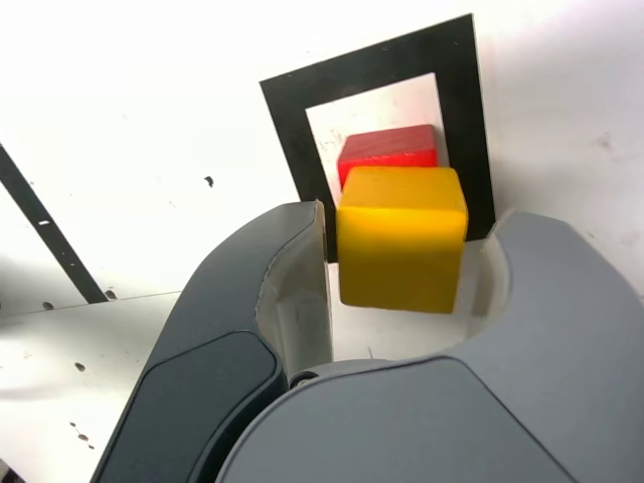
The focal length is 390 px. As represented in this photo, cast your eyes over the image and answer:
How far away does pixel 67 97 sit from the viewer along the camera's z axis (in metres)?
0.212

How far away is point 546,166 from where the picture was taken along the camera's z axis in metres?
0.184

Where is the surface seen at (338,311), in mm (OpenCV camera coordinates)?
(13, 45, 253)

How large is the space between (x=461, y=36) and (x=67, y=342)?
35.7cm

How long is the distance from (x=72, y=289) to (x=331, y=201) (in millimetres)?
212

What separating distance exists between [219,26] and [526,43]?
13.4 centimetres

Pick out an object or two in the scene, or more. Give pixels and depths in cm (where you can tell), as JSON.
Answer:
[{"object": "red cube", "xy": [387, 155], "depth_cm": 15.6}, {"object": "strip", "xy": [40, 216], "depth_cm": 26.0}, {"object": "yellow cube", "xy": [403, 242]}]

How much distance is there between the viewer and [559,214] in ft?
0.635

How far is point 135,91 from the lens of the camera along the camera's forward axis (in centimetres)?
20.4

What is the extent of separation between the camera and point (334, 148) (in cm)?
19.9

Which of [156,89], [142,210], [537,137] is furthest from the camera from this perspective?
[142,210]

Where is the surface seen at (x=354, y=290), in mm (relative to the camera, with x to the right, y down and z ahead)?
(12, 16, 129)

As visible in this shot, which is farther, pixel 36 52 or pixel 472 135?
pixel 36 52

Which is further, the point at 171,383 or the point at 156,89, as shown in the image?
the point at 156,89

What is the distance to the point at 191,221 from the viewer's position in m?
0.238

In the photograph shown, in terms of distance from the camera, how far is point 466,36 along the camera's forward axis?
0.538ft

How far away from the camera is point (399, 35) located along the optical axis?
168 mm

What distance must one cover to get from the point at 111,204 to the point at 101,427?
0.264 metres
